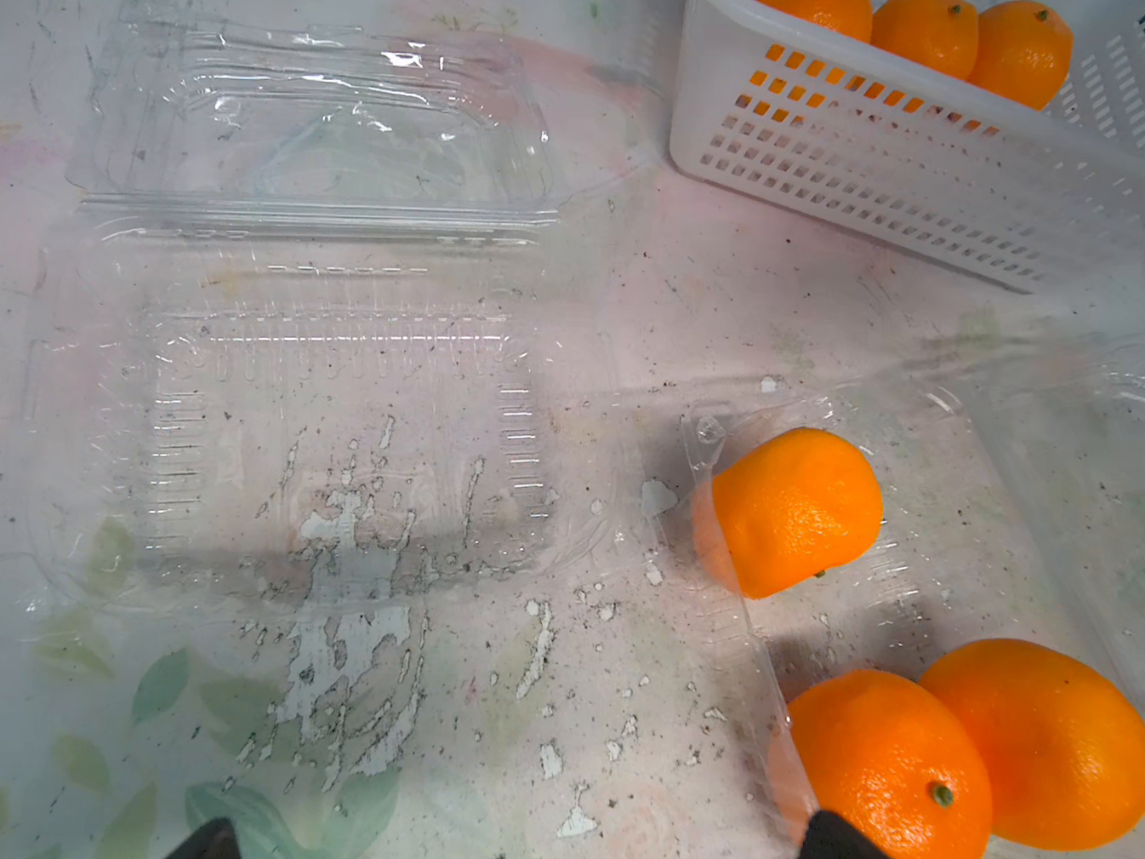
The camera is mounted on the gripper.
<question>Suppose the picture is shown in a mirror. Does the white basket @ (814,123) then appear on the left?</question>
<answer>yes</answer>
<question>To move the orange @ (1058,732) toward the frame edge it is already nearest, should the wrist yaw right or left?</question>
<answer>left</answer>
